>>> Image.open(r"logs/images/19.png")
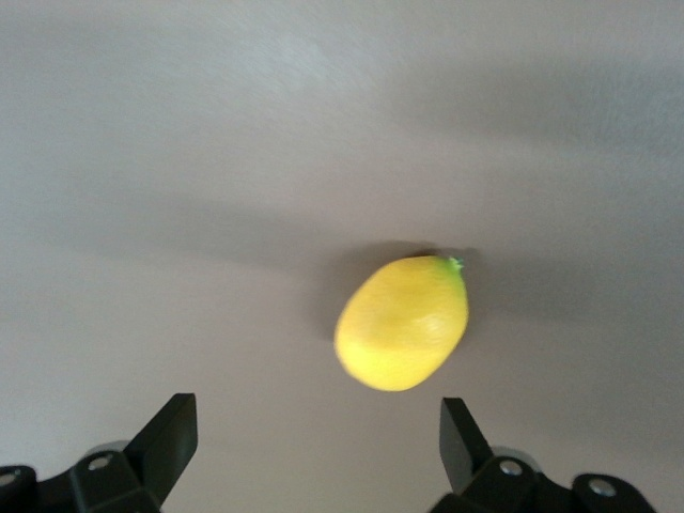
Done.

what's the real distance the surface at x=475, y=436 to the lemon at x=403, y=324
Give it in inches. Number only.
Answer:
3.8
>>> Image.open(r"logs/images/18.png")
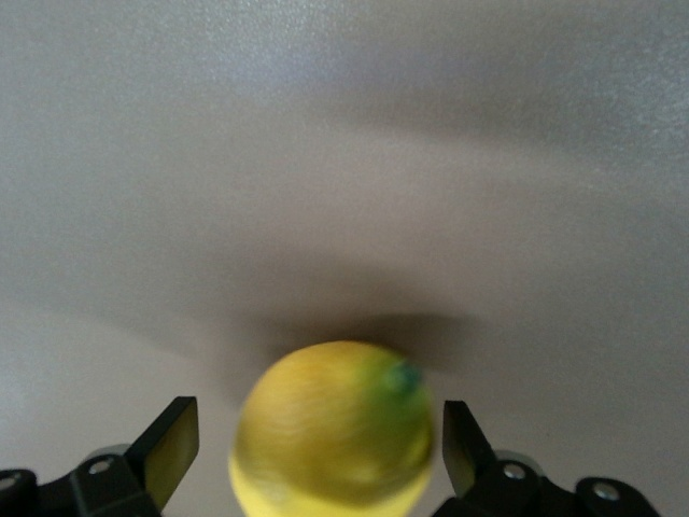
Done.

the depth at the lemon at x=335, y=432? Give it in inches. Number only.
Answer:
4.8
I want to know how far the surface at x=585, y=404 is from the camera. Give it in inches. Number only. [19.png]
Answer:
10.7
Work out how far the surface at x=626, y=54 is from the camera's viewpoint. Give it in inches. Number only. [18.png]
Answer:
4.1
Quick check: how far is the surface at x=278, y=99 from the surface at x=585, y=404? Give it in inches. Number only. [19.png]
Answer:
10.8
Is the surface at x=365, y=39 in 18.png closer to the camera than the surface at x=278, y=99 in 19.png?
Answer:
yes
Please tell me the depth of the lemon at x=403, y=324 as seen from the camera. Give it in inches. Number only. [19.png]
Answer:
8.5
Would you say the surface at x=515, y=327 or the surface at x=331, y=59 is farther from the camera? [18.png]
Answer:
surface at x=515, y=327
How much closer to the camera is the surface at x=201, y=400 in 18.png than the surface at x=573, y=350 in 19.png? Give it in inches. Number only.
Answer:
2.7
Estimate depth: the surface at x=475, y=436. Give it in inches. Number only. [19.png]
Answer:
4.8
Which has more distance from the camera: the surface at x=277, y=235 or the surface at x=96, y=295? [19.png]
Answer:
surface at x=96, y=295
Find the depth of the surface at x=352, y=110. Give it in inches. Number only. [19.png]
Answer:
9.0
